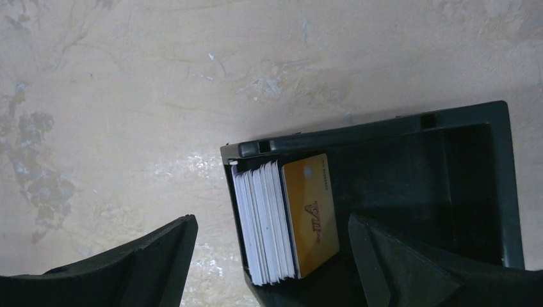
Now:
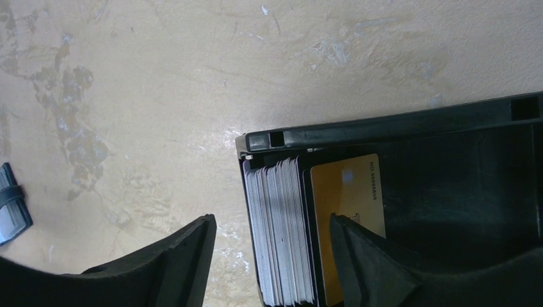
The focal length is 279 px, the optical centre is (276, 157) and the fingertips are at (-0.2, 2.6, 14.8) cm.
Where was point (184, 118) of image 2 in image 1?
[150, 150]
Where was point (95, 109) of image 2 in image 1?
[58, 150]
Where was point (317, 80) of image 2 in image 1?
[259, 109]
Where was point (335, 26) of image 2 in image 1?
[268, 67]
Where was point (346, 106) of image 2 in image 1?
[285, 127]
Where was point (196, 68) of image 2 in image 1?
[156, 105]
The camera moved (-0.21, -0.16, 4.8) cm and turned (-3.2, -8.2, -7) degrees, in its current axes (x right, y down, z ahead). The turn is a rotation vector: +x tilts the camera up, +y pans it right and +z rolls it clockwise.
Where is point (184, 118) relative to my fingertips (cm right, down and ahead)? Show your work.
Match in image 1: (150, 150)
Lens distortion: small, but the point shifts too little to triangulate reliably
Depth by eye ≈ 25.3 cm
Right of the camera = (x − centre x) × depth ÷ focal length = (184 − 276) × 25.3 ÷ 279 = -8.3 cm
Down from the camera = (y − centre y) × depth ÷ focal length = (118 − 157) × 25.3 ÷ 279 = -3.5 cm
Offset = (right, down, depth) − fingertips = (-8.3, -3.5, 25.3) − (-0.2, 2.6, 14.8) = (-8.1, -6.1, 10.5) cm
Would the fingertips close on that exact spot? no
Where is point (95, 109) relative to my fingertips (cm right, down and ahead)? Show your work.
Match in image 1: (58, 150)
Lens distortion: small
Without the rotation = (58, 150) rotated by (3.2, 8.2, 7) degrees = (118, 114)
Shift in x = 118 − 95 = 23 px
Pixels from centre = 118 − 276 = -158 px
Depth = (focal length × move right − pixels from centre × move ahead) ÷ shift = (279 × (-0.21) − (-158) × 4.8) ÷ 23 = (-58.59 − (-758.4)) ÷ 23 = 699.81 ÷ 23 = 30.4 cm
Right of the camera ≈ -20.0 cm
Down from the camera ≈ -5.3 cm
Offset = (right, down, depth) − fingertips = (-20.0, -5.3, 30.4) − (-0.2, 2.6, 14.8) = (-19.8, -7.9, 15.6) cm
Would the fingertips close on that exact spot? no
